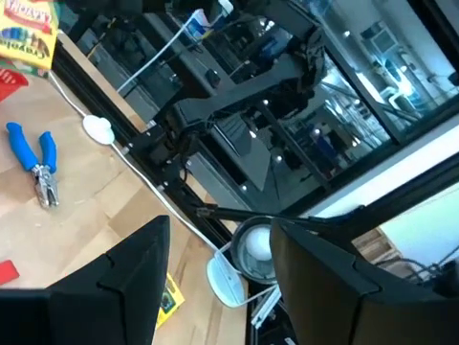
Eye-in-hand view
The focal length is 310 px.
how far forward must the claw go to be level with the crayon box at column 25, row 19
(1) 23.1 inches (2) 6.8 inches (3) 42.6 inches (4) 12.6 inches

4

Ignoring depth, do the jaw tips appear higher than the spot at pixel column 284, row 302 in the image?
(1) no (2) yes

2

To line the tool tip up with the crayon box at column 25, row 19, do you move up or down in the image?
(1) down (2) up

2

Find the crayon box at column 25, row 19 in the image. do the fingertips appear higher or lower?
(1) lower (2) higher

1

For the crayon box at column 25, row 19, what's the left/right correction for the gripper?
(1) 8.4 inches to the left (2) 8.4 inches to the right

1

